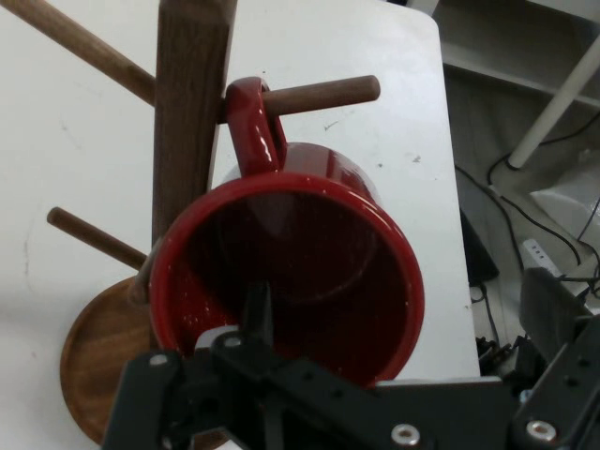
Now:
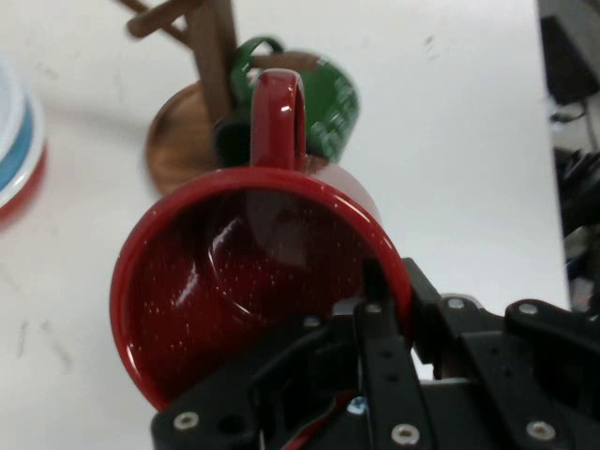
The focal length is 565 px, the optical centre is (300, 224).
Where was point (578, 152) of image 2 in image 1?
[483, 340]
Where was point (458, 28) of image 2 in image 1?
hidden
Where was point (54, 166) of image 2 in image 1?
out of view
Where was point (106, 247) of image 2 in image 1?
out of view
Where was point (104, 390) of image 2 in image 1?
out of view
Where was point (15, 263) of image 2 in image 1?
out of view
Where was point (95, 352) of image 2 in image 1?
out of view
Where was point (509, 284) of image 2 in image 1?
out of view
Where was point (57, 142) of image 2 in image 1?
out of view
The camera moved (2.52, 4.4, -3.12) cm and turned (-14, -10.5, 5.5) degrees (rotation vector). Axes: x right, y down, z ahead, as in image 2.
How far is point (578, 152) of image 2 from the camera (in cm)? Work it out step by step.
Match in image 1: (483, 340)
Lens distortion: small
Without the rotation = (483, 340) rotated by (14, 10.5, -5.5) degrees = (606, 179)
Disparity in x = 606 − 578 = 28 px
Pixels from centre = 606 − 300 = 306 px
Depth = (focal length × move right − pixels from centre × move ahead) / disparity = (565 × 2.52 − 306 × (-3.12)) / 28 = (1423.8 − (-954.72)) / 28 = 2378.52 / 28 = 84.9 cm
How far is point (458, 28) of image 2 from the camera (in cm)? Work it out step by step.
Match in image 1: hidden, so can't triangulate
Estimated depth ≈ 53.0 cm
